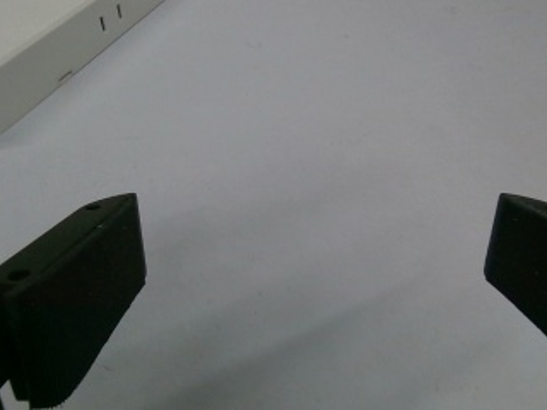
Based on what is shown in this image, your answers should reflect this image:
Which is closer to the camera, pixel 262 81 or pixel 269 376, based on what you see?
pixel 269 376

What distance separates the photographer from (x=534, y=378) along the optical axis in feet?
0.430

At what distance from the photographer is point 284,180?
159 mm

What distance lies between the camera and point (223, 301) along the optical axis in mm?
127

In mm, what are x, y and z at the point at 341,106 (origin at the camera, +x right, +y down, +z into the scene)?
(35, -50, 189)

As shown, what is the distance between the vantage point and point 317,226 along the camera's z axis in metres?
0.149

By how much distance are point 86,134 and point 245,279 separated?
0.292 feet

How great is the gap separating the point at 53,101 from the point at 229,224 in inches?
3.68

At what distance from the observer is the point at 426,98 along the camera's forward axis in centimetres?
20.6

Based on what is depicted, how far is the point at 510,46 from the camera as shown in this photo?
254mm

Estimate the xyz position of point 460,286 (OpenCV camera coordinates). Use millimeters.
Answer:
(76, 33, 146)

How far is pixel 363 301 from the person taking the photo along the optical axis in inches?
5.34

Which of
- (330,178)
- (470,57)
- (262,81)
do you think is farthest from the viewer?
(470,57)

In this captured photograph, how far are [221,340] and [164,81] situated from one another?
0.122 m

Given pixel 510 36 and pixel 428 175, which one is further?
pixel 510 36

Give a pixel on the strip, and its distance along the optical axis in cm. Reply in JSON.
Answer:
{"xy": [21, 52], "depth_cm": 14.2}

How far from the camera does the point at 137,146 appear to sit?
0.155 m

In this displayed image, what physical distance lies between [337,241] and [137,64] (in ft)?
0.417
